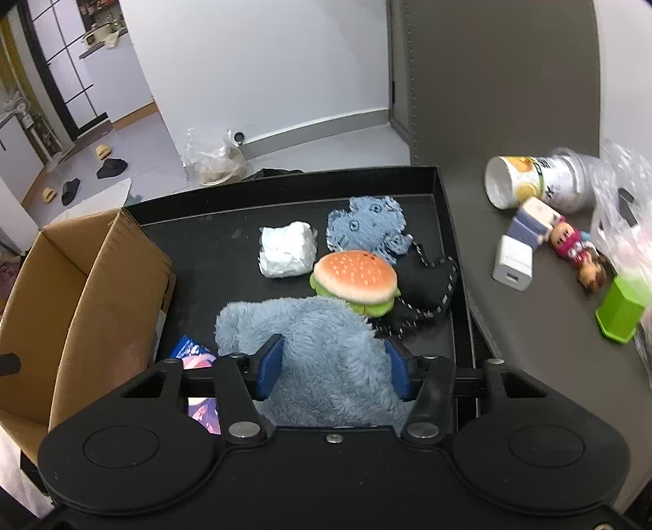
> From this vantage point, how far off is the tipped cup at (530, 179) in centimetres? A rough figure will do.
27 centimetres.
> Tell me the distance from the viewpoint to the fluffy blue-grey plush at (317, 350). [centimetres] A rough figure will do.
13 centimetres.
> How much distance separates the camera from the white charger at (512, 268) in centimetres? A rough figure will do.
24 centimetres.
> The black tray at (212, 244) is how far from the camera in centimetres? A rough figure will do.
27 centimetres.
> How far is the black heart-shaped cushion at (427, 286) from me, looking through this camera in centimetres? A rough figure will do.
19 centimetres.
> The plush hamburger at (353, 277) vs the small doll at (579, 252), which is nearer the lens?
The plush hamburger.
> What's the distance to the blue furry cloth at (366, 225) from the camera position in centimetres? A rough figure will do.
23 centimetres.
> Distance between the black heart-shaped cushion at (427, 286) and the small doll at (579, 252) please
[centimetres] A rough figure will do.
21 centimetres.
